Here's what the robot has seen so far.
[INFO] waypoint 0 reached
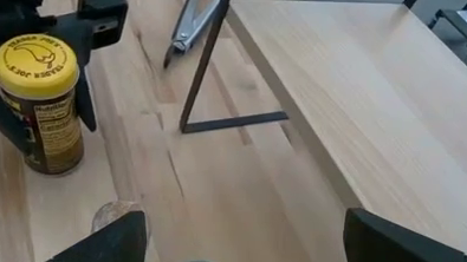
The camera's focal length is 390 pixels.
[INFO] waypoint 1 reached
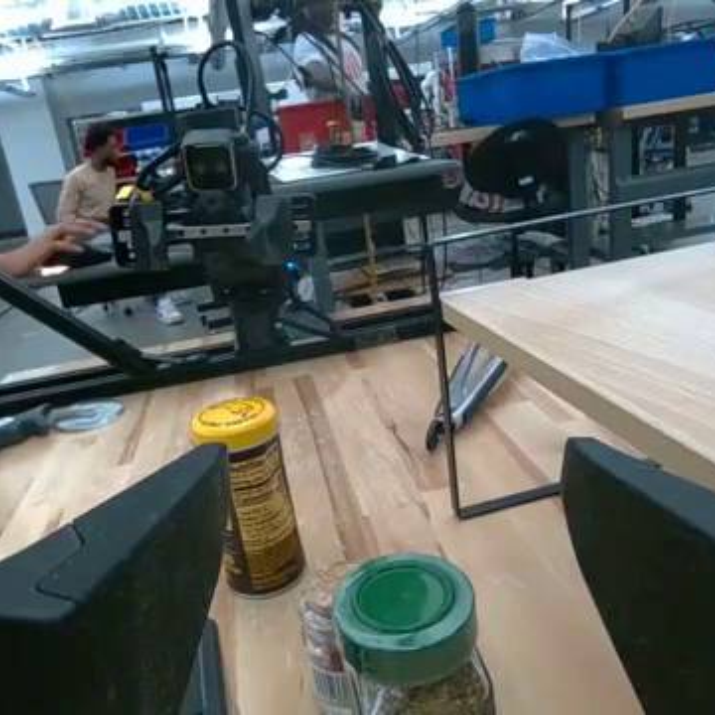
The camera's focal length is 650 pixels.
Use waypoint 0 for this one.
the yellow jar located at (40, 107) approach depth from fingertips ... 15.1 cm
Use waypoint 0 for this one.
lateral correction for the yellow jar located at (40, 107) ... 12.3 cm to the left
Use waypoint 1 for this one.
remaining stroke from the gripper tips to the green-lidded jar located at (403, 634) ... 5.0 cm
